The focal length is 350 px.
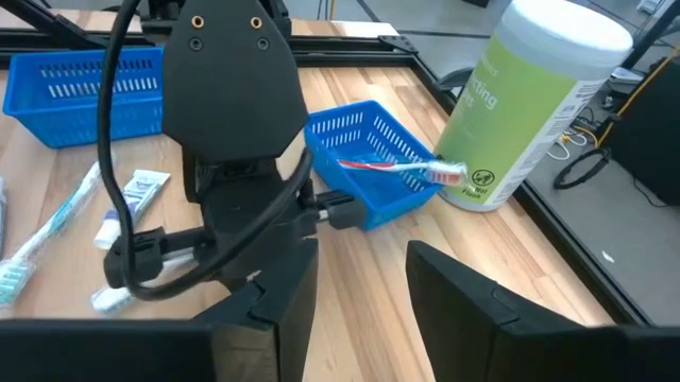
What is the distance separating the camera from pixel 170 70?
14.0cm

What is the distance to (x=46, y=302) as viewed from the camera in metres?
0.27

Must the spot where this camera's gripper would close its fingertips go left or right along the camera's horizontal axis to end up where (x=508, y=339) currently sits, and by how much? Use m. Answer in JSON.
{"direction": "right", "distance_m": 0.017}

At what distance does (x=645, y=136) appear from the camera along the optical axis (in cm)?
191.8

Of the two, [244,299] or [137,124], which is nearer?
[244,299]

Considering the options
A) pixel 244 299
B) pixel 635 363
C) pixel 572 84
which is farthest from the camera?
pixel 572 84

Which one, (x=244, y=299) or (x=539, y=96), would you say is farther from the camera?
(x=539, y=96)

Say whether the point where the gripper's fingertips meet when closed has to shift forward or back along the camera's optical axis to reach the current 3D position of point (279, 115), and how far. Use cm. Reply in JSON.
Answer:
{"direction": "forward", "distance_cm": 5.1}

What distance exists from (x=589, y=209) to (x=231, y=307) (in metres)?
2.11

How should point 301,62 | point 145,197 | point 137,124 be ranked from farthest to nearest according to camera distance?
point 301,62 > point 137,124 > point 145,197

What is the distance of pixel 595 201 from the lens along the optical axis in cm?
178.4

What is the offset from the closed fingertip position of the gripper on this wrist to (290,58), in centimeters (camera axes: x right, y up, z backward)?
(-3.2, 8.0, -4.8)

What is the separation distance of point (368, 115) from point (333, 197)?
20.0 centimetres

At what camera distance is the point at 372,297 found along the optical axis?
0.32 meters

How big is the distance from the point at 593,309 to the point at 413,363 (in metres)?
0.21

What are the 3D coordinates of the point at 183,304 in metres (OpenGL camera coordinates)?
(-0.129, -0.093, -0.287)

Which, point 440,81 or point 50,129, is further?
point 440,81

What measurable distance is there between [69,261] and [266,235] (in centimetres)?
22.0

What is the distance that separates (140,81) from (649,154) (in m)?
2.49

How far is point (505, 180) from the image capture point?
1.238ft

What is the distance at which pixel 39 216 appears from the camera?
31.5 cm

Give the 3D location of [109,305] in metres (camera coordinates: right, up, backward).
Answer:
(-0.175, -0.086, -0.263)

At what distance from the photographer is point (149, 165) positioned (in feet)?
1.24

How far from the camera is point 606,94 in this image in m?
2.51

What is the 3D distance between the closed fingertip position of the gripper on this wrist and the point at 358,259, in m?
0.24

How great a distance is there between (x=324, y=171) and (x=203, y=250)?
18.4 centimetres

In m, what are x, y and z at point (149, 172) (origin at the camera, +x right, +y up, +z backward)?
(-0.201, 0.022, -0.367)
